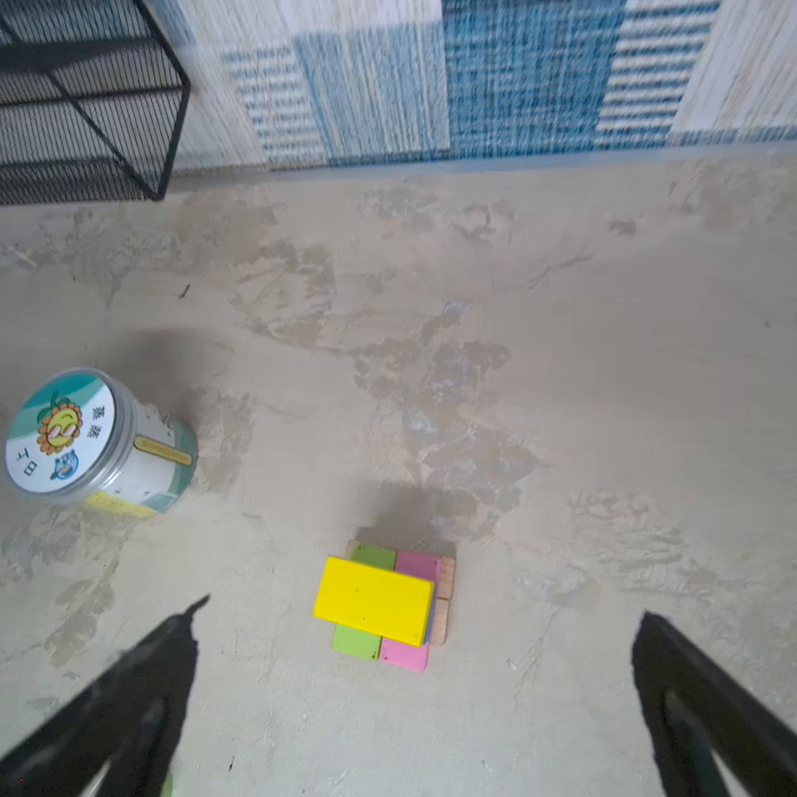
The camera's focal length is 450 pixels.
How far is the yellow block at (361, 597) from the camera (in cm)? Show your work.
Physical size ≈ 6.0 cm
Opposite edges: (320, 586), (428, 615)
Apparent size = sqrt((428 - 320)^2 + (615 - 586)^2) = 112 px
Depth = focal length * physical size / apparent size = 450 * 6.0 / 112 = 24.1 cm
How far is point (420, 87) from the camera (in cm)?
41.1
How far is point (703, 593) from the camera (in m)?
0.286
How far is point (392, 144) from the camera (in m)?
0.463
